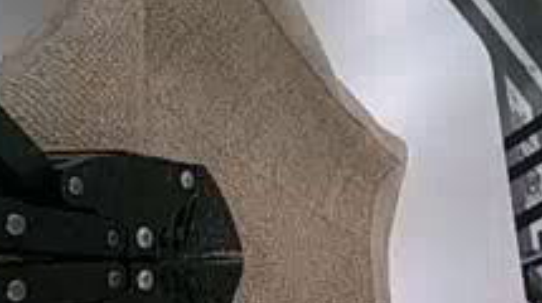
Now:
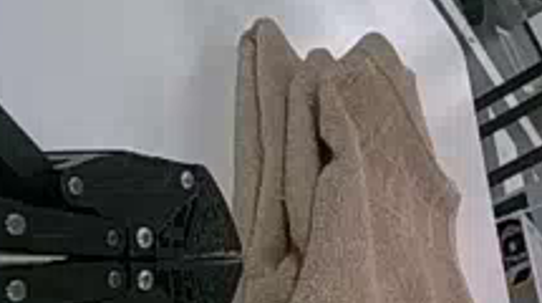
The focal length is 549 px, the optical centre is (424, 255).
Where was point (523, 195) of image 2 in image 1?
out of view
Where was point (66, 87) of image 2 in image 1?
out of view
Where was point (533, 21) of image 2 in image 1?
out of view
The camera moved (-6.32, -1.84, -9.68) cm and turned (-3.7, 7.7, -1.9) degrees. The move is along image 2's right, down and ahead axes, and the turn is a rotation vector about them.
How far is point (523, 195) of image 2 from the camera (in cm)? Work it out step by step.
In image 1: out of view, so can't triangulate
Depth: about 288.5 cm
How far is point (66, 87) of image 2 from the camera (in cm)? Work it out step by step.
In image 1: out of view, so can't triangulate
Depth: about 23.2 cm
